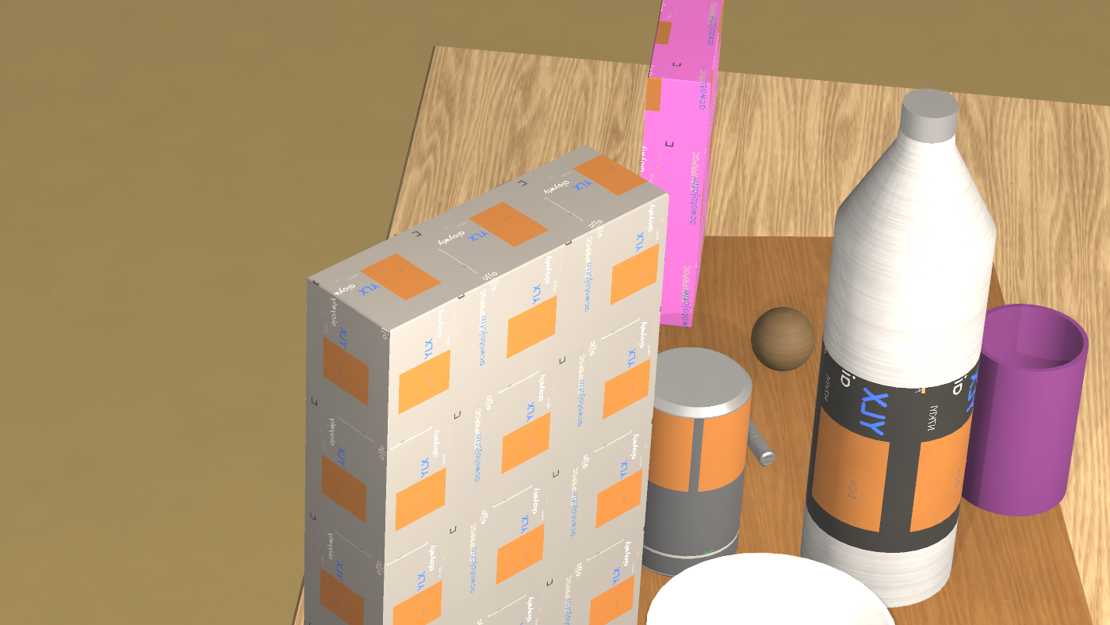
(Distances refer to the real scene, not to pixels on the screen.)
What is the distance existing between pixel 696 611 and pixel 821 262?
38.5cm

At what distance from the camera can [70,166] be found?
3.90 metres

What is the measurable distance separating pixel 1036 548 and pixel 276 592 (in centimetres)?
127.5

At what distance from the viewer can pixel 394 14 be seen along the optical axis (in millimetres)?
4183

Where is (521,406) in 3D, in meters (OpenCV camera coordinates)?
(-0.017, 0.047, 1.887)

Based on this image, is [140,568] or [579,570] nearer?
[579,570]

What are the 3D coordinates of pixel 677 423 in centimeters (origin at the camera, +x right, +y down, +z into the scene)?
(6.8, 6.2, 208.0)

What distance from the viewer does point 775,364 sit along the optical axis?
7.551 ft

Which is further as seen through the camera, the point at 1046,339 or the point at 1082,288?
the point at 1082,288

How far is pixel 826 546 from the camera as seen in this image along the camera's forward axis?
2.13 metres

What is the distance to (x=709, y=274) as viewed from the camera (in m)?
2.40

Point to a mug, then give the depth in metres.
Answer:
(1024,410), 2.164 metres

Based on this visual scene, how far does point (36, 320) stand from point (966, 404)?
1754mm

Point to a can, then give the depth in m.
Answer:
(695, 459), 2.092 m

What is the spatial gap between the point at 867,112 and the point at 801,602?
0.55 m

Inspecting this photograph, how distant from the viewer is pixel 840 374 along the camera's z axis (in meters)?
2.06

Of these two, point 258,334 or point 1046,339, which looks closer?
point 1046,339

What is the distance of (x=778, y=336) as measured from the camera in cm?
229.3

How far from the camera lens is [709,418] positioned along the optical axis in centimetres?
207.7
